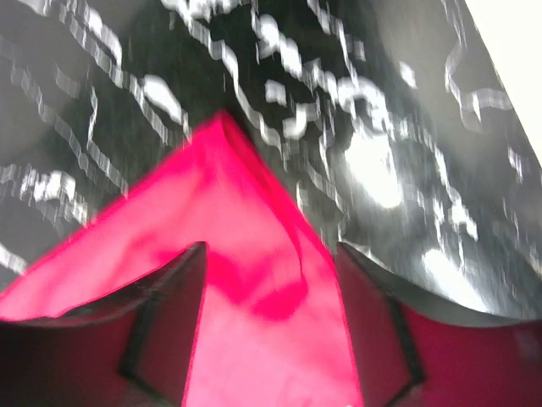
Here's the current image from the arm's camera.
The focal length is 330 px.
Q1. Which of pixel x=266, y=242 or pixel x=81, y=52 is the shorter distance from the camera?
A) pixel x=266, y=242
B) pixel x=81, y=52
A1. B)

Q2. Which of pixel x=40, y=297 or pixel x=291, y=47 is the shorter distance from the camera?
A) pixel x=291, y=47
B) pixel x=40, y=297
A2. A)

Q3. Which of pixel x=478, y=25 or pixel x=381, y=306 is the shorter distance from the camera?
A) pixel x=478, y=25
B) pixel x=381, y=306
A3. B)

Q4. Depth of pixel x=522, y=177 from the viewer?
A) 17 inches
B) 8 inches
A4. B)

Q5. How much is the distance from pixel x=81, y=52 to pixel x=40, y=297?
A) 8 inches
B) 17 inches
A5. A)

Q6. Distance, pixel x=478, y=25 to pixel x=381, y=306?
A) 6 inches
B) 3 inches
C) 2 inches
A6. A)

